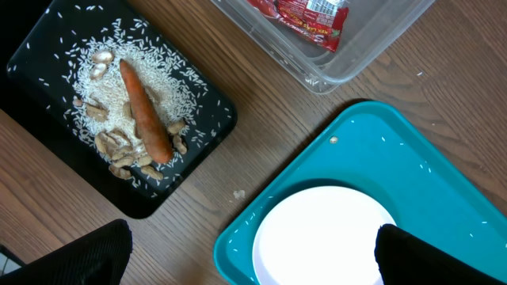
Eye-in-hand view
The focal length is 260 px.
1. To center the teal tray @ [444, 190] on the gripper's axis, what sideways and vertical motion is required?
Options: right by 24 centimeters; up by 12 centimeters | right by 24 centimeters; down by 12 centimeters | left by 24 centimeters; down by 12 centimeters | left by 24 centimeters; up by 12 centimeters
right by 24 centimeters; down by 12 centimeters
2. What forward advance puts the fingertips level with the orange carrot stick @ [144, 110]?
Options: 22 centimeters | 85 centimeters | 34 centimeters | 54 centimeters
22 centimeters
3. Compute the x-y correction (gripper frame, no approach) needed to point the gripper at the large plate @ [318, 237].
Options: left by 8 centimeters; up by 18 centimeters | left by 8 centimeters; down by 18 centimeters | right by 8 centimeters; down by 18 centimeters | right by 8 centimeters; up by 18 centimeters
right by 8 centimeters; down by 18 centimeters
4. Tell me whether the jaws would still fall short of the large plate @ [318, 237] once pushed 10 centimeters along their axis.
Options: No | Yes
Yes
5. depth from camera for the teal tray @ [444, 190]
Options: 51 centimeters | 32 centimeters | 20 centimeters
32 centimeters
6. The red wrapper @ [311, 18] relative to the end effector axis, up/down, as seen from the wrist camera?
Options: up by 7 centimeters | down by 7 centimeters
up by 7 centimeters
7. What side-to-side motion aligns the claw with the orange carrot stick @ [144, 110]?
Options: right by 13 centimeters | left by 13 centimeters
left by 13 centimeters
